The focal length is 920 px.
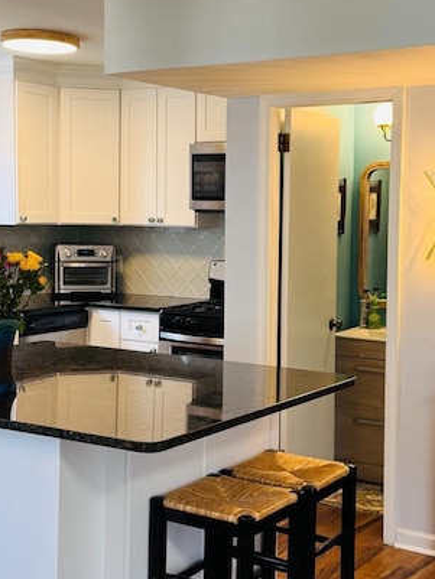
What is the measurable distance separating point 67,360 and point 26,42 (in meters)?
1.92

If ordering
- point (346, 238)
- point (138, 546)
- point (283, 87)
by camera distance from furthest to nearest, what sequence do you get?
point (346, 238) → point (283, 87) → point (138, 546)

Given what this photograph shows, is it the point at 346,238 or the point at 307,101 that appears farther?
the point at 346,238

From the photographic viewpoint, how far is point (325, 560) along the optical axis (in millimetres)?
4074

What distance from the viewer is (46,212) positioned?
19.7ft

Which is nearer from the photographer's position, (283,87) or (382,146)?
(283,87)

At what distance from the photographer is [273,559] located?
2972mm

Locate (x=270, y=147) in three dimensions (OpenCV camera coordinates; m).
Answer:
(0.26, -0.70, 4.52)

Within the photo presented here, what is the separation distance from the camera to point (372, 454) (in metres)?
5.18

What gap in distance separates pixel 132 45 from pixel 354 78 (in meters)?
0.93

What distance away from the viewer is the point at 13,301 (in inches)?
118

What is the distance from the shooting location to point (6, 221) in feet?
19.2

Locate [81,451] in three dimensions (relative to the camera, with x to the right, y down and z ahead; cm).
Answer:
(-39, 46, 268)

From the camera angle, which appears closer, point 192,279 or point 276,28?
point 276,28

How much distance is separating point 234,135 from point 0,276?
6.25ft

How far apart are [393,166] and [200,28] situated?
1.17 m

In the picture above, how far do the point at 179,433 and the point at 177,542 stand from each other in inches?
25.7

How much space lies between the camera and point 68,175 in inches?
239

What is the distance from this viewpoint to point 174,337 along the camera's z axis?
5.59 meters

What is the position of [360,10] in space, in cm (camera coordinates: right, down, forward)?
(49, -95, 311)

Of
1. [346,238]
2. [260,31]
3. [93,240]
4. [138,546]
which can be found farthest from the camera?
[93,240]

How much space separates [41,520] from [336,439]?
2.83 m

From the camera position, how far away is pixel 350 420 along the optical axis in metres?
5.18
